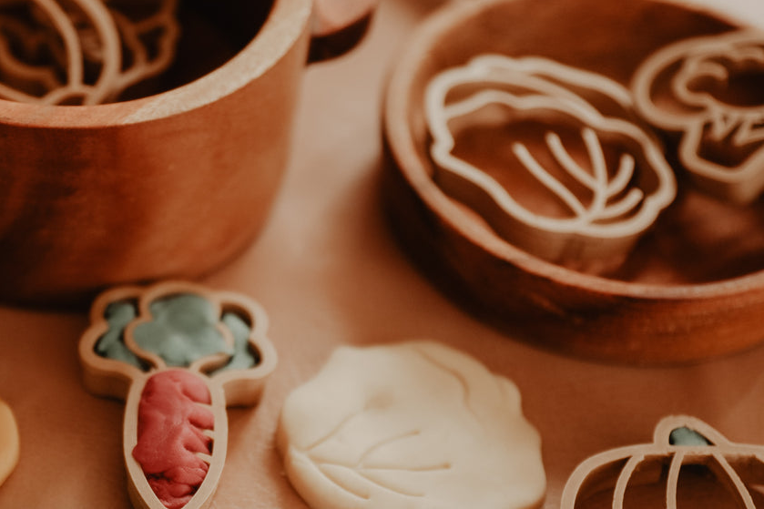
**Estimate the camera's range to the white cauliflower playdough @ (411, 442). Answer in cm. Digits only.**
43.8

